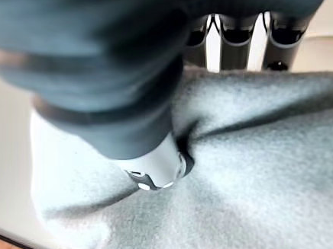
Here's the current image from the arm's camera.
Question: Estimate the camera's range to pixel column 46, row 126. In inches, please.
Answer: 4.0 inches

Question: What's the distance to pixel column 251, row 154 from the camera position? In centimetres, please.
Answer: 9.5 centimetres

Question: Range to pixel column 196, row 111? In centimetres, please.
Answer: 9.9 centimetres

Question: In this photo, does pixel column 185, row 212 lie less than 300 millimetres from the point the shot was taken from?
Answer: Yes

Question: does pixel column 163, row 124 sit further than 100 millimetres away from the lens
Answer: No

